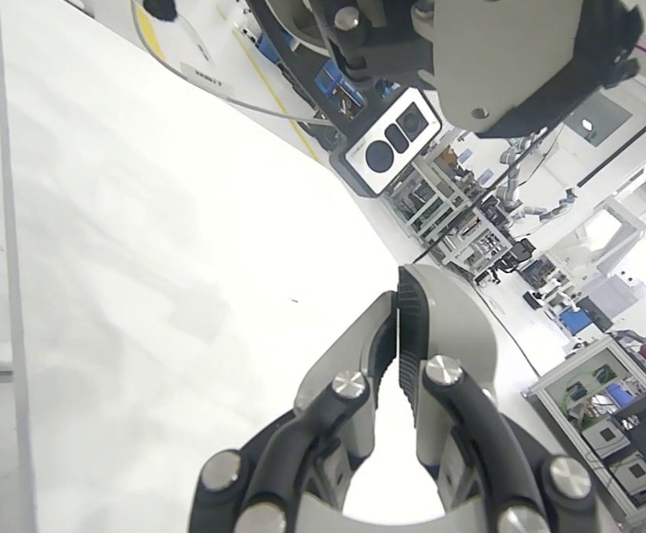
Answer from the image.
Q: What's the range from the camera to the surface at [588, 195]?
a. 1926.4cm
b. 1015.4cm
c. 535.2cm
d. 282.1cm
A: c. 535.2cm
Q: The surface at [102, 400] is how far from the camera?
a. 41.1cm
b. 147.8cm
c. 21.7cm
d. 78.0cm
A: c. 21.7cm
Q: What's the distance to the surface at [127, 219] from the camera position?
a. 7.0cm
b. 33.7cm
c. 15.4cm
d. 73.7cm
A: b. 33.7cm
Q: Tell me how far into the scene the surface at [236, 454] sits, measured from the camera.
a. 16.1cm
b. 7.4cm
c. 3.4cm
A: b. 7.4cm
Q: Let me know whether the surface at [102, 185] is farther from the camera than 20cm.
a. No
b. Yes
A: b. Yes
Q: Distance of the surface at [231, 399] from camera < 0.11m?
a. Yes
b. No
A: b. No
